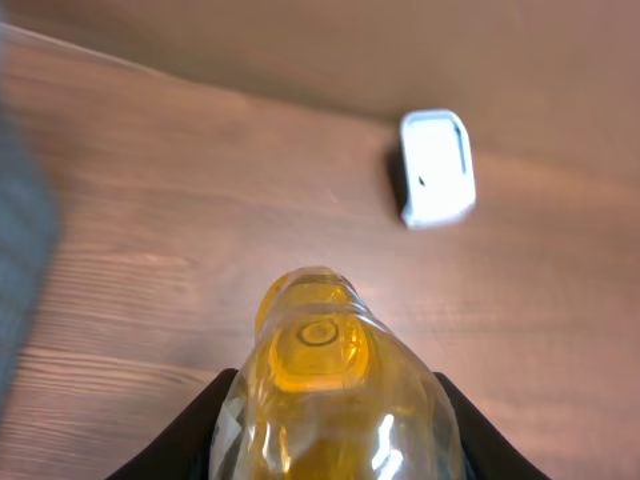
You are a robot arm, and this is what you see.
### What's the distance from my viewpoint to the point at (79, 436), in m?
Around 0.439 m

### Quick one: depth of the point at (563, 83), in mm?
Around 529 mm

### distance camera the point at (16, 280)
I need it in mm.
Around 449 mm

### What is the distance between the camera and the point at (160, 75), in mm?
Around 601 mm

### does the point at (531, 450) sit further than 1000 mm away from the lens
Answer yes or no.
No

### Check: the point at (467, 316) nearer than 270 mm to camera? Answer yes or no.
No

